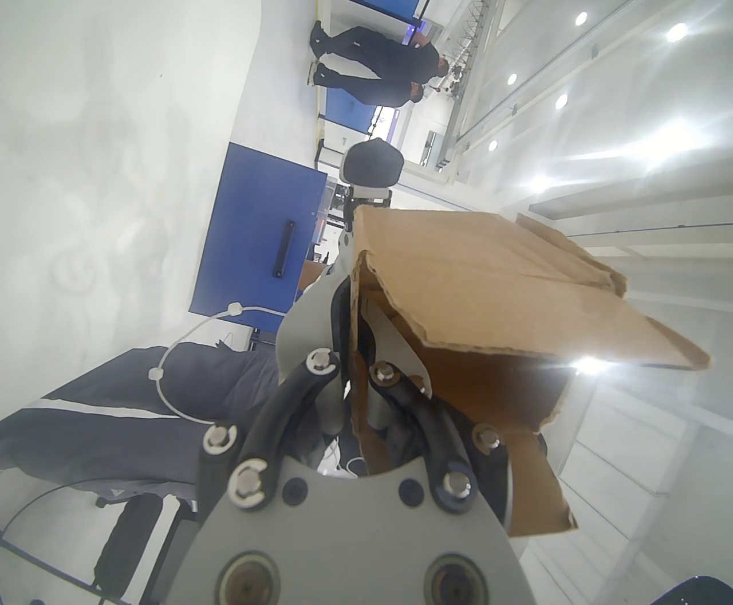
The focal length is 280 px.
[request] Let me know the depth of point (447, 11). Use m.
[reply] approximately 4.501 m
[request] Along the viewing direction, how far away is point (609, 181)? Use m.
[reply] approximately 4.027 m
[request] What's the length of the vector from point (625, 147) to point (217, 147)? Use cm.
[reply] approximately 554.9 cm
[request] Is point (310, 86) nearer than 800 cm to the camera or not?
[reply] yes
